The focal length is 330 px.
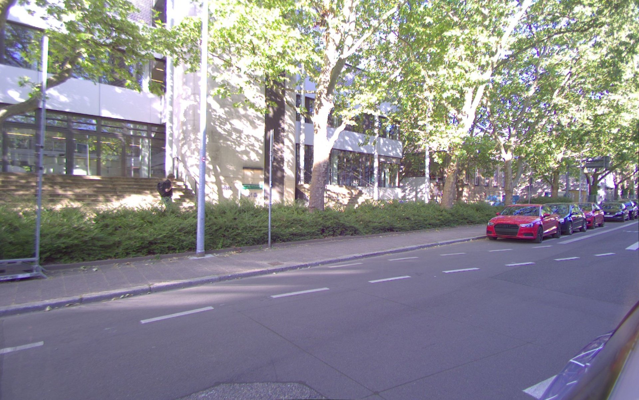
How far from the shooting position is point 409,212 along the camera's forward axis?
14616 mm

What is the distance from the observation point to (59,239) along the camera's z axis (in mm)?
6526

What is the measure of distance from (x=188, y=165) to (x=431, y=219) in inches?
474

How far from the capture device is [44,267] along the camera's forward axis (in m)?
6.20

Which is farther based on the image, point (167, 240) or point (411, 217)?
point (411, 217)

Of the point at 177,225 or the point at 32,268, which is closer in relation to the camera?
the point at 32,268

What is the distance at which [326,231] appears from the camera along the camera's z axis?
11033 mm

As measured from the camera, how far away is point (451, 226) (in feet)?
52.1

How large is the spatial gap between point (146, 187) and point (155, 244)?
7.97 meters

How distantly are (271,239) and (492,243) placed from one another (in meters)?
7.86

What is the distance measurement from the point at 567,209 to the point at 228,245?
16824 mm

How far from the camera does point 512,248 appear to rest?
10361 millimetres

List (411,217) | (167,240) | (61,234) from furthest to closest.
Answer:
(411,217)
(167,240)
(61,234)

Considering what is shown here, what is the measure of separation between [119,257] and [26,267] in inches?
64.5

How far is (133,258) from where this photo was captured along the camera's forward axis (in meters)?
7.21

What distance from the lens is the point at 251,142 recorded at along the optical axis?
59.1 ft

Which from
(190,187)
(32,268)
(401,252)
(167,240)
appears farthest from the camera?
(190,187)

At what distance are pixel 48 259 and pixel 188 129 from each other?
11.0 metres

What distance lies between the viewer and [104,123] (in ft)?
65.6

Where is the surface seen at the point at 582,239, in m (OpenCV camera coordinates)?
(10.37, 1.59, 12.81)

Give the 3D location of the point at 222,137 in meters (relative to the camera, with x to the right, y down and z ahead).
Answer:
(-4.76, -2.90, 16.97)

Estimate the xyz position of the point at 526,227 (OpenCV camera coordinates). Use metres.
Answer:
(7.62, 1.10, 11.92)

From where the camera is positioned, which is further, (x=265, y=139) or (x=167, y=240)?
(x=265, y=139)
